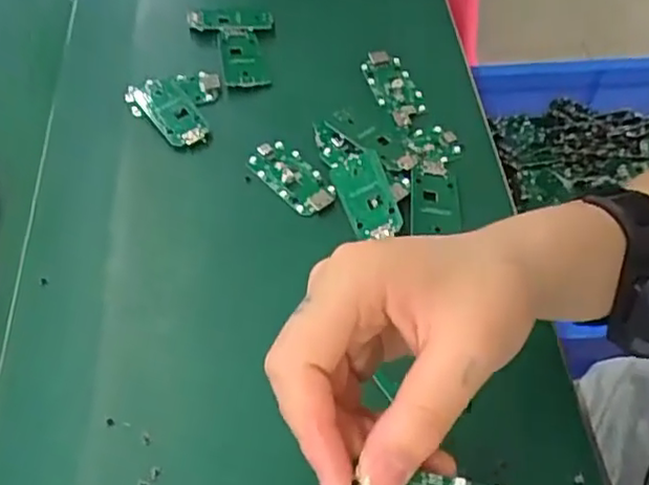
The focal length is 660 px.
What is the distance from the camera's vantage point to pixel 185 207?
1.335 ft

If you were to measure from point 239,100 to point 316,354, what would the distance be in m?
0.297

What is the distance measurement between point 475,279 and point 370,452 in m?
0.071

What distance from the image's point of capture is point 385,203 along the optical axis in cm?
40.1

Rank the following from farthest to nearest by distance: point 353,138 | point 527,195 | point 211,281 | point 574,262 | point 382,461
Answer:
point 527,195 > point 353,138 > point 211,281 > point 574,262 > point 382,461

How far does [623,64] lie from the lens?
2.812ft

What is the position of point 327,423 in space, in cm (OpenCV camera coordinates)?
(0.1, 5.6, 20.3)

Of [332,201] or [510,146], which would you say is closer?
[332,201]

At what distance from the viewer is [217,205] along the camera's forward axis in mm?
410

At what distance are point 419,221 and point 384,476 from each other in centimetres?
21.8

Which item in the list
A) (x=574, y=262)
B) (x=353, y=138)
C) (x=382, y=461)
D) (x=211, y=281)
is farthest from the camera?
(x=353, y=138)

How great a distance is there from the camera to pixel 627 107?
906 mm

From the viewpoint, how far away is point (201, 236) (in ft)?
1.309

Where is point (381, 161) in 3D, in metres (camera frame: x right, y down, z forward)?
(0.035, -0.050, 0.414)

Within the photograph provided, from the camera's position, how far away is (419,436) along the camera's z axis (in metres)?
0.205

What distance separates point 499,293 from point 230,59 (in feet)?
1.029

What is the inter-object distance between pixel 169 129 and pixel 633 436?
13.52 inches

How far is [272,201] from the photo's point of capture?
0.412 metres

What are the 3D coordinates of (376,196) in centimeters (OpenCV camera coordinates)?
(3.2, -2.8, 40.4)

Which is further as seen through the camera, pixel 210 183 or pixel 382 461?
pixel 210 183

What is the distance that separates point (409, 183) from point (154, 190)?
0.522ft

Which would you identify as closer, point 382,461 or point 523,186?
point 382,461

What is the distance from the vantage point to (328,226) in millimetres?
398
